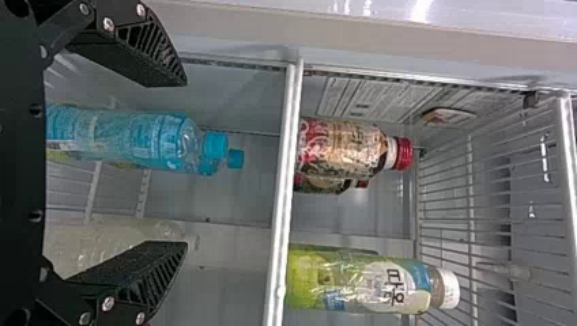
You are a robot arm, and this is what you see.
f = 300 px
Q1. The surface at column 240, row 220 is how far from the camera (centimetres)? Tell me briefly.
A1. Roughly 61.4 cm from the viewpoint.

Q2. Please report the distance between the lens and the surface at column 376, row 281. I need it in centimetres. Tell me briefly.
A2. 28.0 cm, roughly.

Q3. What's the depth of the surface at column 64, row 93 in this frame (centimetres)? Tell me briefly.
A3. I'd say 37.3 cm.

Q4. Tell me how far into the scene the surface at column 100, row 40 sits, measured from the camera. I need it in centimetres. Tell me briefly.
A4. It's 11.9 cm away.

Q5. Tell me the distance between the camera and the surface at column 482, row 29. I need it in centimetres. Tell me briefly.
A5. 25.4 cm.

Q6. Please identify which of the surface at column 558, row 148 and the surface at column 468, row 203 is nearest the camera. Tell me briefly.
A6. The surface at column 558, row 148 is the nearer one.

